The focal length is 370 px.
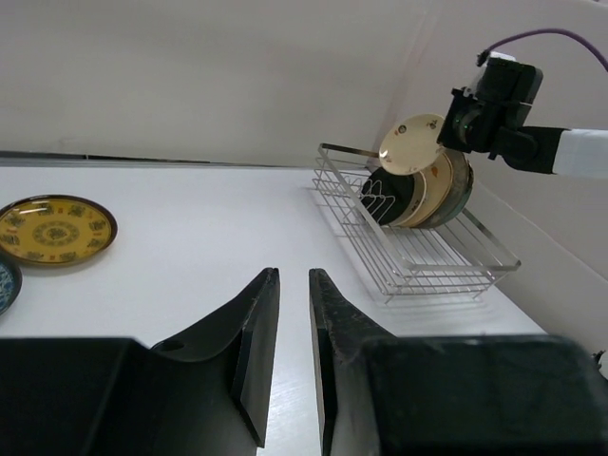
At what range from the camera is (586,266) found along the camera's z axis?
0.721m

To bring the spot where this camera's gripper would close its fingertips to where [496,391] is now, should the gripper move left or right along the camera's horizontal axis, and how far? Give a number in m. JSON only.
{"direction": "right", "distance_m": 0.022}

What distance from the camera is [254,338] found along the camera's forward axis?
0.289ft

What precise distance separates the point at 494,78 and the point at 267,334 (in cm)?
51.3

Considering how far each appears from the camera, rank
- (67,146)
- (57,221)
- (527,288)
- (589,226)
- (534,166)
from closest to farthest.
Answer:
1. (534,166)
2. (57,221)
3. (67,146)
4. (589,226)
5. (527,288)

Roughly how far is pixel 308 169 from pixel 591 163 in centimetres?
64.4

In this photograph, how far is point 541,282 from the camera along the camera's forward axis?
2.594 ft

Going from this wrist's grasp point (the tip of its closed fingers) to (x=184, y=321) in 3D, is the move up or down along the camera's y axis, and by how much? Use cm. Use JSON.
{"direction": "down", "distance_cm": 9.7}

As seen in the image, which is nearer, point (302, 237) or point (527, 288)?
point (302, 237)

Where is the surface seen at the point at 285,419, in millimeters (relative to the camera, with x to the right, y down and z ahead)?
(-24, 210, 418)

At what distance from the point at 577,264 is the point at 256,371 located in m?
0.848

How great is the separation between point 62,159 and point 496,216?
0.907 m

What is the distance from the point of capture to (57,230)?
1.684 feet

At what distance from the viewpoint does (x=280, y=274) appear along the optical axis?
2.003ft

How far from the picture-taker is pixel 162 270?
1.734ft

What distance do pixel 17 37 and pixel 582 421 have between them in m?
0.732

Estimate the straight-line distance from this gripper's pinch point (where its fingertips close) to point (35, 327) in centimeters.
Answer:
39.5

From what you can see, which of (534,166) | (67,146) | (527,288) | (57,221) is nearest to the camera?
(534,166)

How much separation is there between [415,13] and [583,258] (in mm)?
658

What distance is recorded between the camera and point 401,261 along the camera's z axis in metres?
0.606

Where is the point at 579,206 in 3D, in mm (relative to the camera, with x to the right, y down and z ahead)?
(538, -53, 723)

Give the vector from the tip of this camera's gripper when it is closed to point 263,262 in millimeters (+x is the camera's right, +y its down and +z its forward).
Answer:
(-66, 32, 468)

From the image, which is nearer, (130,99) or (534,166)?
(534,166)

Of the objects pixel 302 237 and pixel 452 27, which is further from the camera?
pixel 452 27

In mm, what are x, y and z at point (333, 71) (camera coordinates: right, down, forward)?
(63, -377, 862)

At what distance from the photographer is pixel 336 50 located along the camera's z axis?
829mm

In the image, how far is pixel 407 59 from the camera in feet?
3.134
